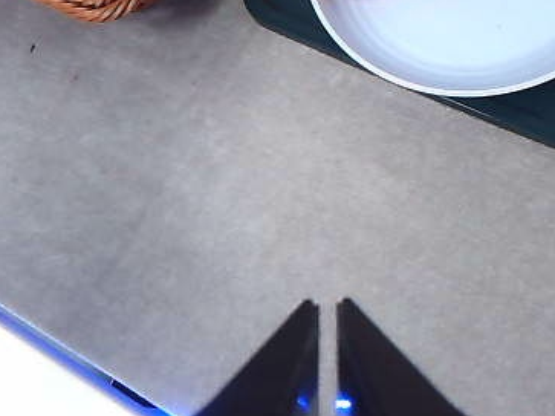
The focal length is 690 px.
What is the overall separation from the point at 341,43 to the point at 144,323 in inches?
7.82

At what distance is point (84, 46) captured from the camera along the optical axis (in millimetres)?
466

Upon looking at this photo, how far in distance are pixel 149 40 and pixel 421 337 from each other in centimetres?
25.5

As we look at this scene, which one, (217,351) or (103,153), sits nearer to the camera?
(217,351)

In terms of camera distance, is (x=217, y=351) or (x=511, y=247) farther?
(x=217, y=351)

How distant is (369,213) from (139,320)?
0.148 meters

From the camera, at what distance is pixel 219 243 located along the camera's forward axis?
0.411 meters

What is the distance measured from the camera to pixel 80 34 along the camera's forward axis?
18.46 inches

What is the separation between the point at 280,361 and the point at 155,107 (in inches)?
14.28

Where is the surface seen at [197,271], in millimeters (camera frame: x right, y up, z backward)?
(-46, -37, -411)

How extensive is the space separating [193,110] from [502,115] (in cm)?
18.8

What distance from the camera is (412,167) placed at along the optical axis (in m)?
0.387

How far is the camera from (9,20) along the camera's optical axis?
1.601 ft

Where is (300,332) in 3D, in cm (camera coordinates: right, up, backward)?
(0.4, -1.9, -10.6)

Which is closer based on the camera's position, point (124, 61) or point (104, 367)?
point (104, 367)

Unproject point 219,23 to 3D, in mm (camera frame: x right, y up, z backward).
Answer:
(-38, 119, -441)

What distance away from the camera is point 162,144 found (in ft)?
1.426

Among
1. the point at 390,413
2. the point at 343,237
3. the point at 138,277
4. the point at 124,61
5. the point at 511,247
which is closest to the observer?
the point at 390,413

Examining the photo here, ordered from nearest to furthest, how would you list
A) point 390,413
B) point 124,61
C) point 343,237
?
point 390,413
point 343,237
point 124,61

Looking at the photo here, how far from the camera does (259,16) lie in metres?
0.429

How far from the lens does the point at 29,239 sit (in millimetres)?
448

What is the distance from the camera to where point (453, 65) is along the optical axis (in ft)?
1.264

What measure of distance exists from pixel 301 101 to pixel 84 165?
5.73 inches
